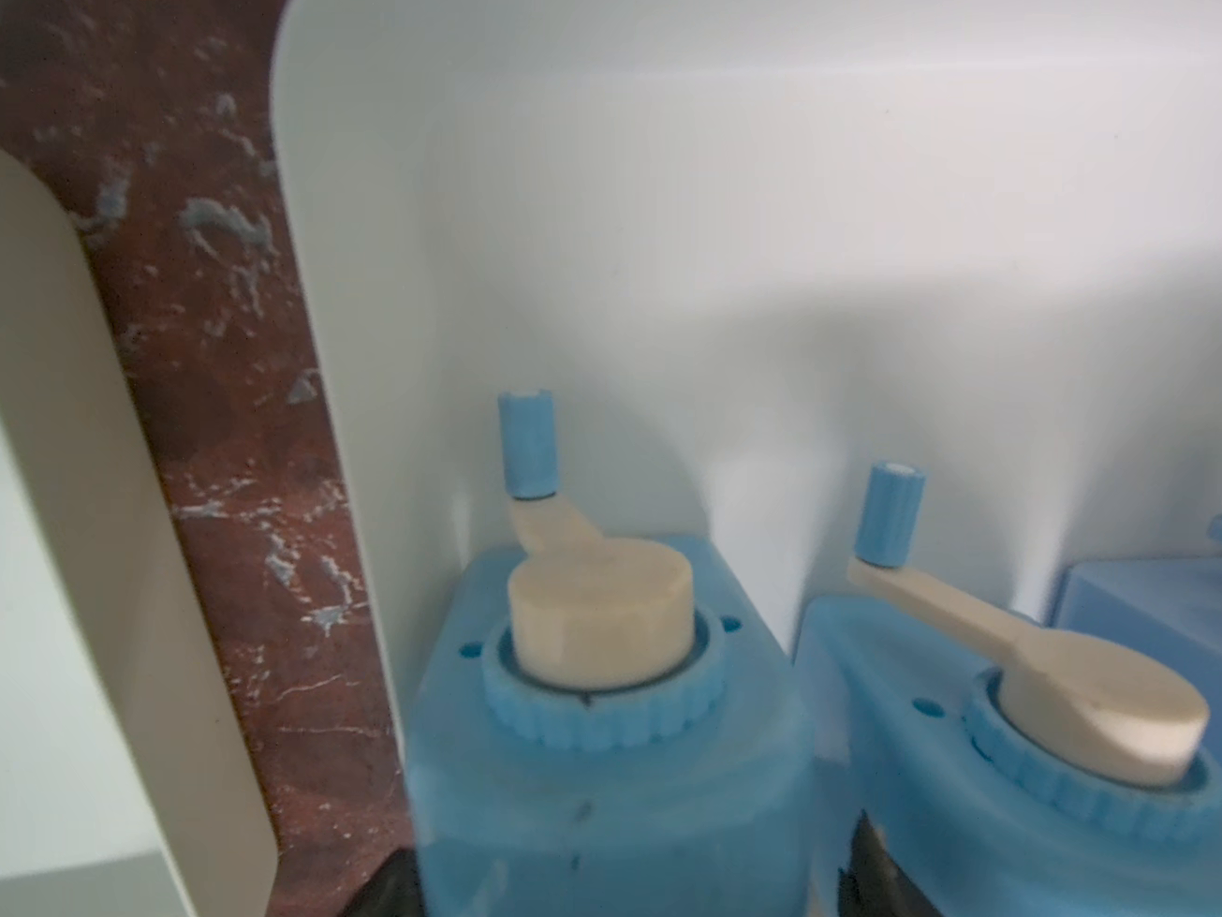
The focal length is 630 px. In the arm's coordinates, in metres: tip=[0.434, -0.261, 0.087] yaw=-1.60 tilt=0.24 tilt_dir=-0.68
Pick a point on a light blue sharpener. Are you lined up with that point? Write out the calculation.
Light blue sharpener: at (613, 778)
Spot straight below the gripper: (634, 868)
Error right in the picture ≈ -0.005 m
Error up in the picture ≈ 0.027 m
Picture right, in the arm's axes = (cos(yaw), sin(yaw)) = (cos(-1.60), sin(-1.60)) = (-0.029, -1.000)
Picture up, in the arm's axes = (-sin(yaw), cos(yaw)) = (1.000, -0.029)
Move = error right × picture right + error up × picture up = -0.005 × (-0.029, -1.000) + 0.027 × (1.000, -0.029) = (0.027, 0.004) m
Target = tip + move = (0.434, -0.261) + (0.027, 0.004) = (0.461, -0.257) m
Distance to move = √(0.027² + 0.004²) = 0.027 m
Lined up (within 0.02 m)? 0.027 ≥ 0.02, so no
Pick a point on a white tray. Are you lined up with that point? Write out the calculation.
White tray: at (805, 244)
Spot straight below the gripper: (634, 868)
Error right in the picture ≈ 0.045 m
Error up in the picture ≈ 0.088 m
Picture right, in the arm's axes = (cos(yaw), sin(yaw)) = (cos(-1.60), sin(-1.60)) = (-0.029, -1.000)
Picture up, in the arm's axes = (-sin(yaw), cos(yaw)) = (1.000, -0.029)
Move = error right × picture right + error up × picture up = 0.045 × (-0.029, -1.000) + 0.088 × (1.000, -0.029) = (0.087, -0.048) m
Target = tip + move = (0.434, -0.261) + (0.087, -0.048) = (0.521, -0.309) m
Distance to move = √(0.087² + (-0.048)²) = 0.099 m
Lined up (within 0.02 m)? 0.099 ≥ 0.02, so no
